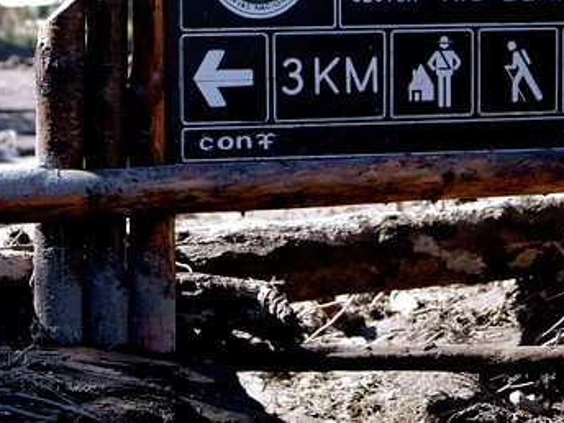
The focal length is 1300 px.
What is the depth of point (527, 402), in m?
6.746
